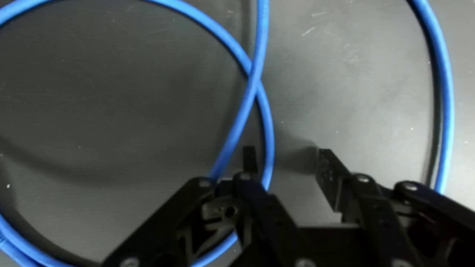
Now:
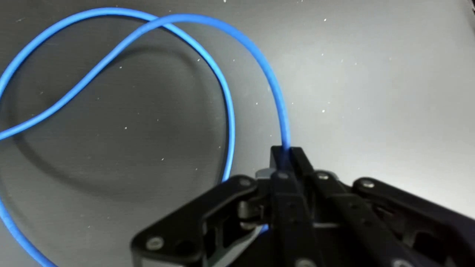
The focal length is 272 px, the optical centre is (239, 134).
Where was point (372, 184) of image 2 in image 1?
on the gripper
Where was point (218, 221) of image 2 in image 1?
on the gripper
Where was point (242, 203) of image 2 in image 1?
on the gripper
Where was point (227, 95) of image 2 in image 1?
out of view
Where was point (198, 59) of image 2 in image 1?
out of view
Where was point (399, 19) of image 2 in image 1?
out of view
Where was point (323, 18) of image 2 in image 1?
out of view
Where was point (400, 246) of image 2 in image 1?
on the gripper
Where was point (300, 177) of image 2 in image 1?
on the gripper
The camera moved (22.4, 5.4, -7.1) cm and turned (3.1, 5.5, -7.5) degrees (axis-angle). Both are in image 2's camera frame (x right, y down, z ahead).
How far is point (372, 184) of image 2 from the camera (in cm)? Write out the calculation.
Match in image 1: it moves with the camera, so can't triangulate
Estimated depth ≈ 11.9 cm
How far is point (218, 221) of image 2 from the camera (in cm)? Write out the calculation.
Match in image 1: it moves with the camera, so can't triangulate
Estimated depth ≈ 10.2 cm
